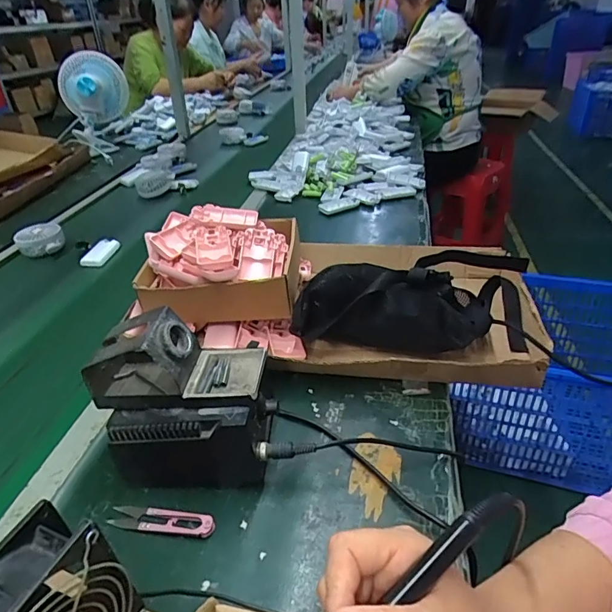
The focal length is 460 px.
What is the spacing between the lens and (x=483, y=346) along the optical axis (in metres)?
0.64

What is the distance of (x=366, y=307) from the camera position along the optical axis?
57.8 cm

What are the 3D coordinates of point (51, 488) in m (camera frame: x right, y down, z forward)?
(-0.262, 0.187, 0.474)

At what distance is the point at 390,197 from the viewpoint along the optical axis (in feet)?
3.71

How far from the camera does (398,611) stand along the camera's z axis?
21.9cm

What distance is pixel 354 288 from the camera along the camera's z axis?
0.61 m

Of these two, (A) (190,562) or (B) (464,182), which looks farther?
(B) (464,182)

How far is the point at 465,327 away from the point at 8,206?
3.770ft

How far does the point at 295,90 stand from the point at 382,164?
71.1cm

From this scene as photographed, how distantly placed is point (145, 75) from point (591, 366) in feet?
8.10

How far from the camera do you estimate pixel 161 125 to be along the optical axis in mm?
1942

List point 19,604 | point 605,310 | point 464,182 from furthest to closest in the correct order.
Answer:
1. point 464,182
2. point 605,310
3. point 19,604

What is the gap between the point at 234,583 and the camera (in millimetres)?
393

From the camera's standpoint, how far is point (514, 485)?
4.238 feet

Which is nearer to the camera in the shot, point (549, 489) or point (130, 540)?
point (130, 540)

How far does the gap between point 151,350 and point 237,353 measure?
9.8 cm

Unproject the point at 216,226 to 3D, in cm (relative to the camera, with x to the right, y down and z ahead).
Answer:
(-12.9, -11.4, 66.2)

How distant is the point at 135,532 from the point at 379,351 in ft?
1.18

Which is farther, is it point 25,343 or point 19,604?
point 25,343

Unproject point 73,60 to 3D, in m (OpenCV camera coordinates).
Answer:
(-0.812, -0.859, 1.611)

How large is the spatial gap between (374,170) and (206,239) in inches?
28.61

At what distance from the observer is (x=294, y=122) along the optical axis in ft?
5.95

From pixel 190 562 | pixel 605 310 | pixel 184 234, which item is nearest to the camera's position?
pixel 190 562
